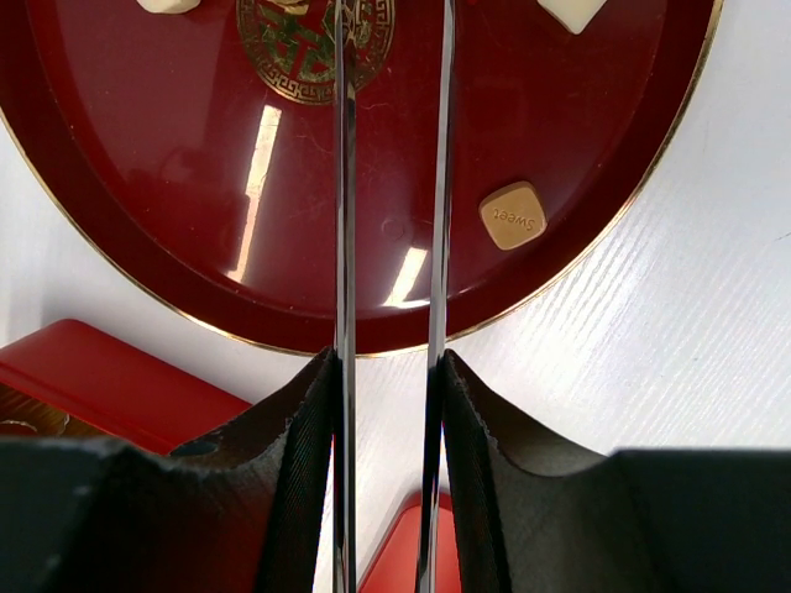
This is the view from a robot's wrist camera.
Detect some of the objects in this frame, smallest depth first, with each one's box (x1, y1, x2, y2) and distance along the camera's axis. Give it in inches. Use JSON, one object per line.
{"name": "tan square candy", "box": [480, 182, 546, 251], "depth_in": 8.2}
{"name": "red round tray", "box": [0, 0, 718, 353], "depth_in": 9.1}
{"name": "red plastic object", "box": [0, 320, 250, 455], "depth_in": 10.0}
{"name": "red plastic object", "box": [361, 494, 462, 593], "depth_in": 12.4}

